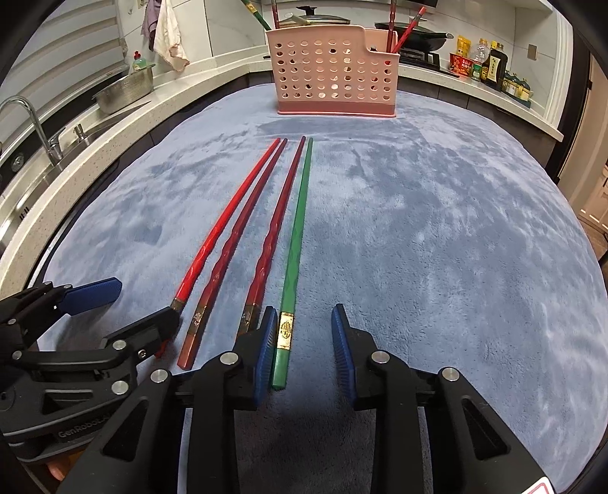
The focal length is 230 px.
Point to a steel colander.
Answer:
(125, 91)

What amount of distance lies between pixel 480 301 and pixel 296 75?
34.9 centimetres

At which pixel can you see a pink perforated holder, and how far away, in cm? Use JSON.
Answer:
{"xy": [334, 65], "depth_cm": 24.4}

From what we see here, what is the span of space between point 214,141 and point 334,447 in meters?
0.33

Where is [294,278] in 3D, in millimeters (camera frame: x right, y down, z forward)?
(-7, 14, 139)

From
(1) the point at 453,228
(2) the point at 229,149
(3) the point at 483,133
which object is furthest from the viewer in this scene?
(3) the point at 483,133

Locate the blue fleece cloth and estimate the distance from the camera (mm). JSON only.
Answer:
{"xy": [437, 247], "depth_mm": 145}

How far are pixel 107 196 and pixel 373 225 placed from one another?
31.5cm

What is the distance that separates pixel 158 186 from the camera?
21.4cm

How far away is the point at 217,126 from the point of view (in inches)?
12.17

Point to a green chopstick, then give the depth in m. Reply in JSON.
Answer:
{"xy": [295, 247], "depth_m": 0.153}

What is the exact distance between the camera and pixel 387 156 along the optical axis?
8.40 inches

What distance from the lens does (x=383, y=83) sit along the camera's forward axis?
257mm

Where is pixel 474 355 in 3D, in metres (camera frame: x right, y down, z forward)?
(0.095, 0.056, 0.098)

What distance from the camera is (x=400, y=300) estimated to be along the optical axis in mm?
126

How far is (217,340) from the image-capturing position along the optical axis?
4.72 inches

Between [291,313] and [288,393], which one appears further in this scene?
[291,313]

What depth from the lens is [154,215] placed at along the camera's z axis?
18.6 centimetres

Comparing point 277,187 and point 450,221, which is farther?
point 277,187

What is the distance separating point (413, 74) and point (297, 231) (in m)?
0.78

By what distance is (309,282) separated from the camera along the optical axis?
13.8 cm
